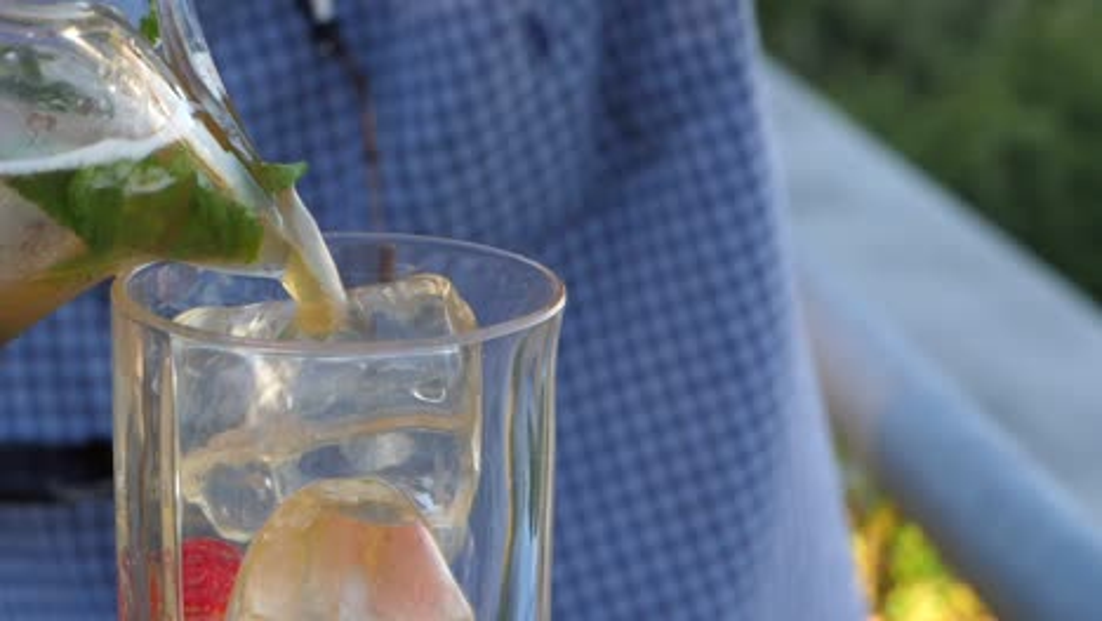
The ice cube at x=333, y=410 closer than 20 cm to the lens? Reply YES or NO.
NO.
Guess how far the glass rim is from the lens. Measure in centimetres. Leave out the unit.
52.2
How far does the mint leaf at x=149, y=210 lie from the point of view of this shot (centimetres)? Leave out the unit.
54.1
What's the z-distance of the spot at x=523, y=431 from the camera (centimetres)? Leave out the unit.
55.6
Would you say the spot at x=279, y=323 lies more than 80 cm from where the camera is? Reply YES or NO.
NO.
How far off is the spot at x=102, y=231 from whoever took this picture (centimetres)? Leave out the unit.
54.2
